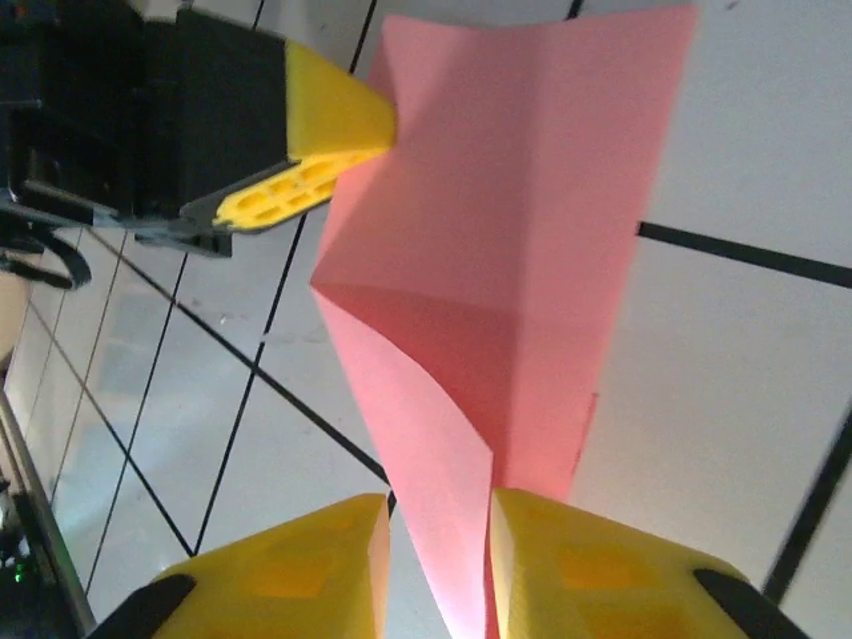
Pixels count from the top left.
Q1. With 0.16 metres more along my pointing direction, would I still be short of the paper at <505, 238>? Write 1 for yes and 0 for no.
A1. 0

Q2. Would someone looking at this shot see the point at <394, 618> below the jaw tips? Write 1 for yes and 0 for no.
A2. 1

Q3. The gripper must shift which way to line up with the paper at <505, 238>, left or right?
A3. right

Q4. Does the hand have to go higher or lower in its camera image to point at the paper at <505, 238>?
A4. up

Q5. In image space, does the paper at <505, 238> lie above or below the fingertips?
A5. above

